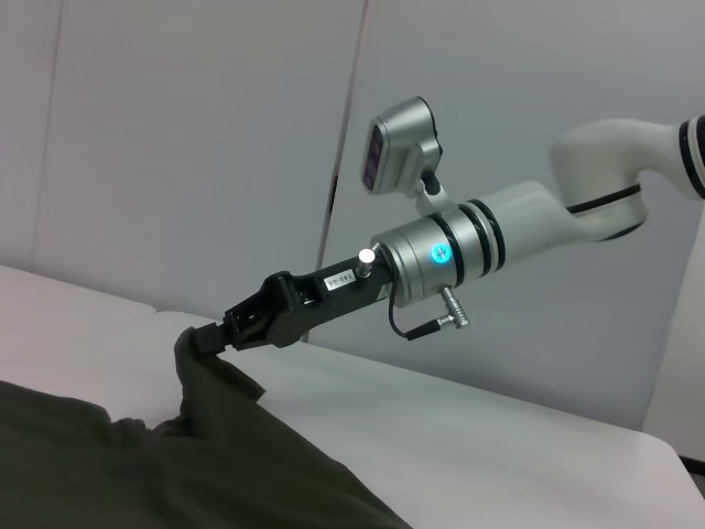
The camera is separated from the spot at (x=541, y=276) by 741 millimetres.
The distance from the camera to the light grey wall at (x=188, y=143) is 825 millimetres.
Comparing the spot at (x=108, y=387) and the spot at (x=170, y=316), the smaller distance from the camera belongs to the spot at (x=108, y=387).
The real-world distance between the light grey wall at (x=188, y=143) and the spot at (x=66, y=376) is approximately 354 millimetres.
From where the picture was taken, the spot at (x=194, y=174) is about 829 millimetres away.
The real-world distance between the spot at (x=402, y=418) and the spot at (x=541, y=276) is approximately 241 millimetres.
